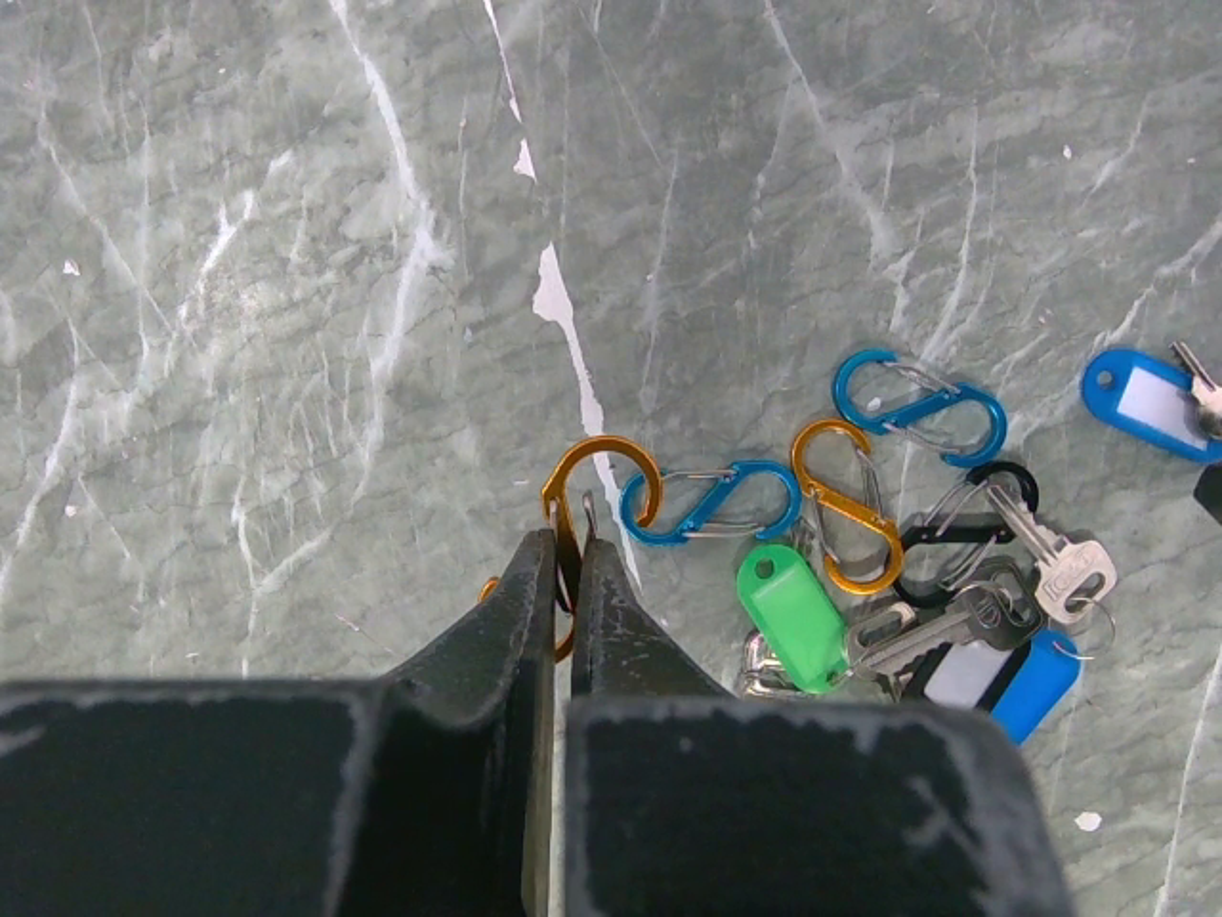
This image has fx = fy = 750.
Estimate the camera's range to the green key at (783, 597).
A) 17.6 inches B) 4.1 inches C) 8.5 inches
C) 8.5 inches
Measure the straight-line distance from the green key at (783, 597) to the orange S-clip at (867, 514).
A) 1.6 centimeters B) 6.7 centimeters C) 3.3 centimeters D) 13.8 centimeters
C) 3.3 centimeters
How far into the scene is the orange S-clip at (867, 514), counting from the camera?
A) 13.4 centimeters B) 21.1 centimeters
B) 21.1 centimeters
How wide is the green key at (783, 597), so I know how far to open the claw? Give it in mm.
22 millimeters.
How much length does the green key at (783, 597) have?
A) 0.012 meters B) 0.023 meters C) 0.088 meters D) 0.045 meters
D) 0.045 meters
